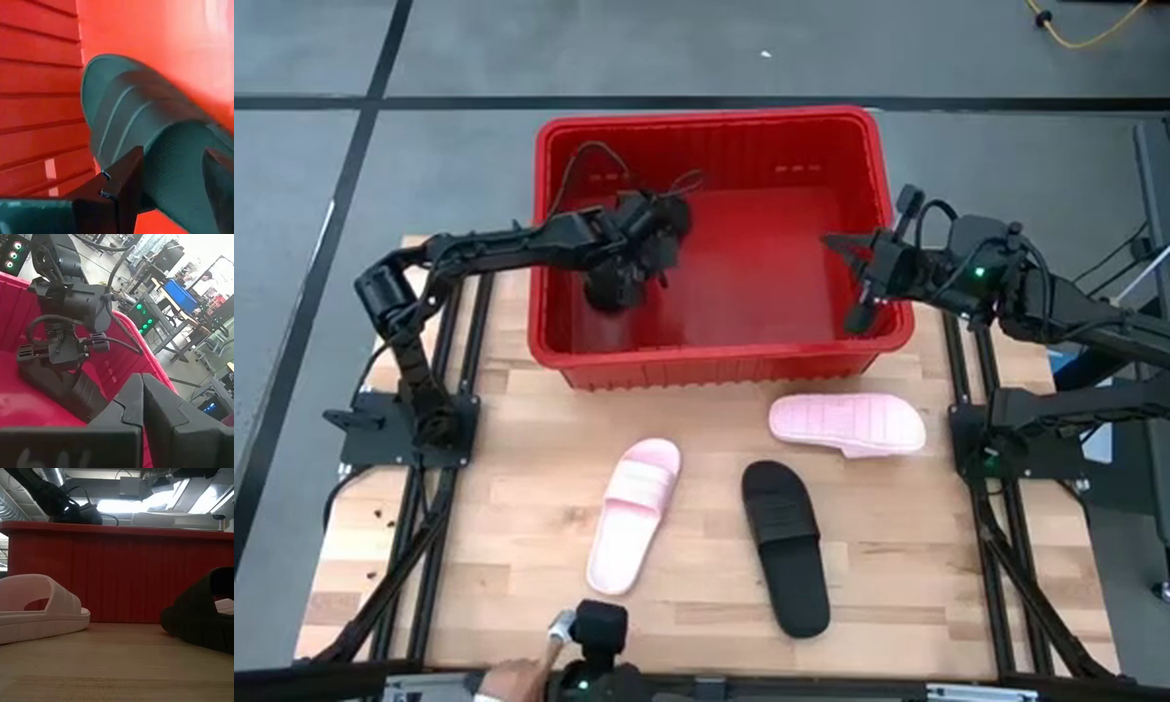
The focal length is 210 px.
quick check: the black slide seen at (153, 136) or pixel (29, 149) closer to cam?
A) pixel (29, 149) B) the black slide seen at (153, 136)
B) the black slide seen at (153, 136)
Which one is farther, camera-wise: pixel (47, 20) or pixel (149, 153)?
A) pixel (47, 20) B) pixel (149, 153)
A) pixel (47, 20)
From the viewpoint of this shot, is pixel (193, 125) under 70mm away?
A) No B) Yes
A) No
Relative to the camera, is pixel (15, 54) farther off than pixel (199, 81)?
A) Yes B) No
A) Yes
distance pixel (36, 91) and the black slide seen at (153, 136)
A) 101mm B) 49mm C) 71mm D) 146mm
D) 146mm
